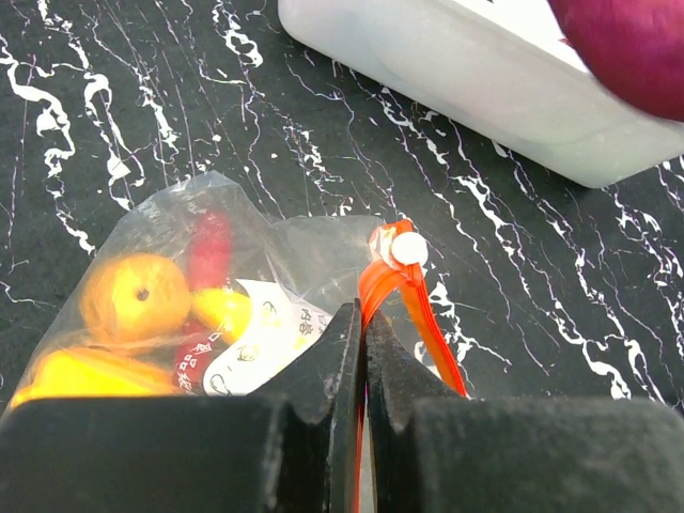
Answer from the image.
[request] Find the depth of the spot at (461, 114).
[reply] ~42.9cm.
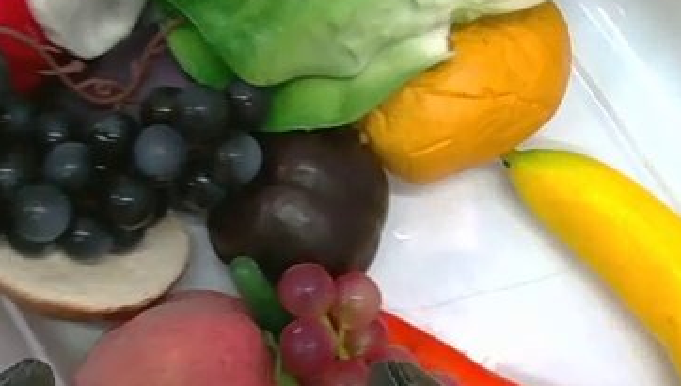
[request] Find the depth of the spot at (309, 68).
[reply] ~27.5cm.
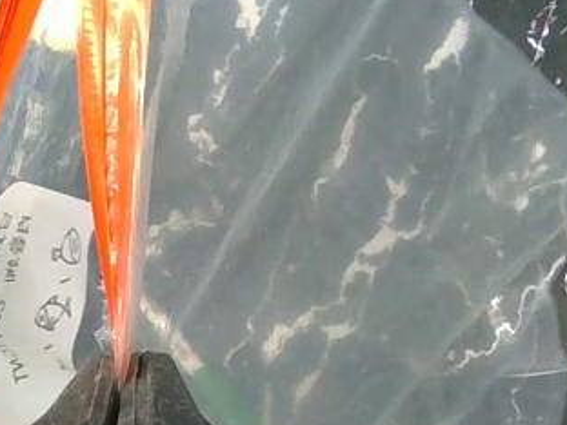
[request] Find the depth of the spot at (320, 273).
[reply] ~38.8cm.
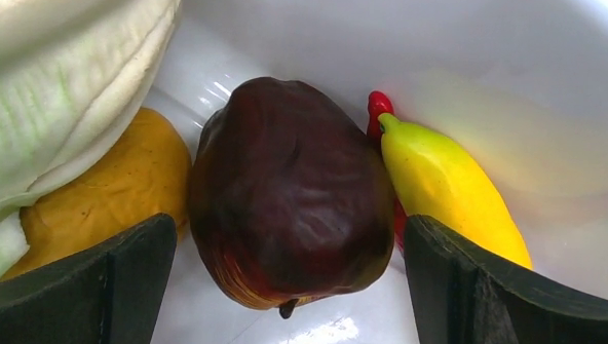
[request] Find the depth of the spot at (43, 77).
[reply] ~10.9cm.
